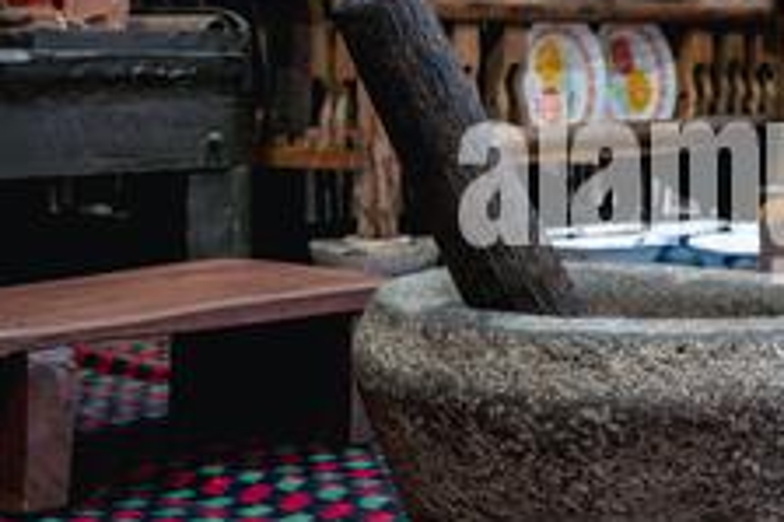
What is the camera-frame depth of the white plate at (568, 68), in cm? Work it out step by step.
Edge pixels: (562, 23), (562, 124)
Physical size parallel to the image plane ~ 24.9 cm
Size in pixels = 124 - 23 = 101 px
Focal length ~ 1810 px
Depth = focal length * physical size / size in pixels = 1810 * 24.9 / 101 = 446.2 cm
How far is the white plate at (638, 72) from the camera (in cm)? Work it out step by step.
Edge pixels: (638, 24), (638, 120)
Physical size parallel to the image plane ~ 25.2 cm
Size in pixels = 120 - 24 = 96 px
Depth = focal length * physical size / size in pixels = 1810 * 25.2 / 96 = 475.1 cm
